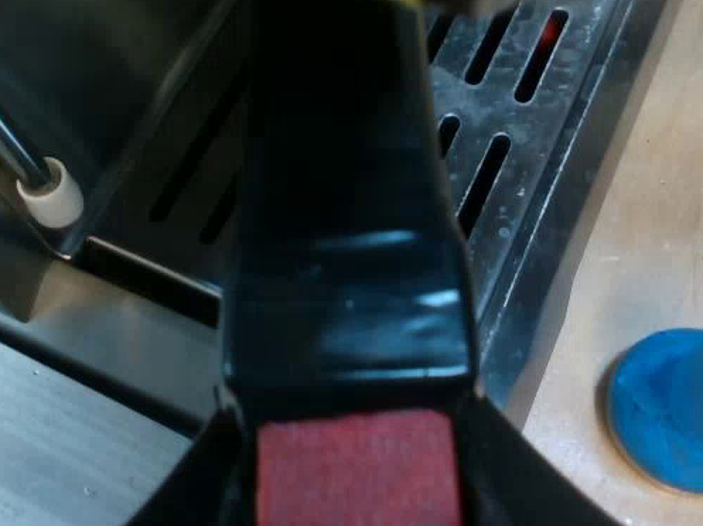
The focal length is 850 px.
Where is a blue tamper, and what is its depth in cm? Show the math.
Location: (685, 410)
Opposite edges: (683, 328), (683, 489)
Size in the image = 489 - 328 = 161 px
True size ≈ 4.9 cm
Depth = focal length * true size / size in the image = 850 * 4.9 / 161 = 25.9 cm
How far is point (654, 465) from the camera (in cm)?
25.6
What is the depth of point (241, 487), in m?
0.086
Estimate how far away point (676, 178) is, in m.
0.308
